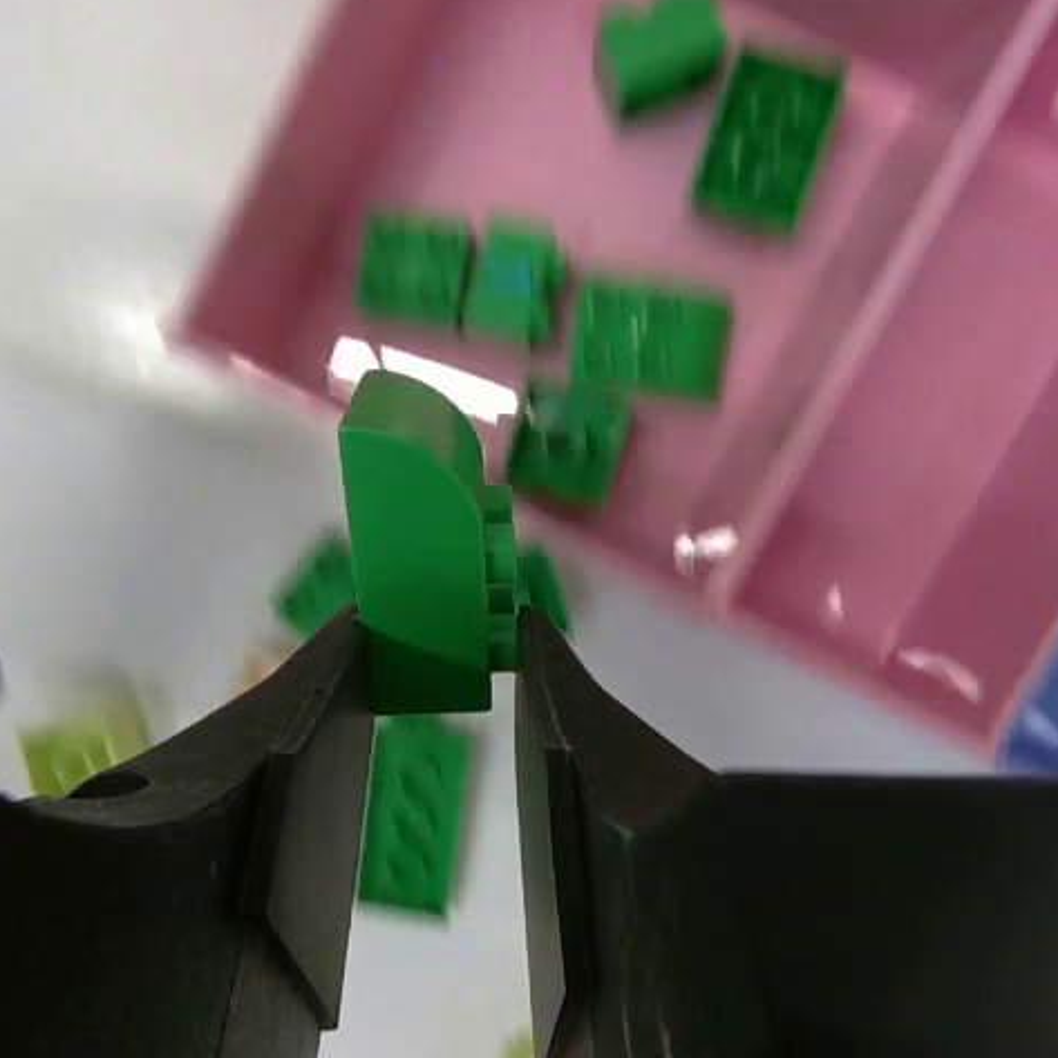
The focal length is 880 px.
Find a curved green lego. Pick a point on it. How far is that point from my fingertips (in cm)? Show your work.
Where the fingertips would meet: at (443, 627), depth ≈ 14.9 cm
Curved green lego: at (430, 531), depth ≈ 12.7 cm
Ahead = object depth − fingertip depth = 12.7 − 14.9 = -2.2 cm
Right of the fingertips ≈ -0.1 cm
Down from the fingertips ≈ -1.7 cm
Straight-line distance = √(ahead² + right² + down²) = √((-2.2)² + (-0.1)² + (-1.7)²) = 2.8 cm
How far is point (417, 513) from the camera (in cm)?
12.6
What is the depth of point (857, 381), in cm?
26.7
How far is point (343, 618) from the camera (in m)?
0.135
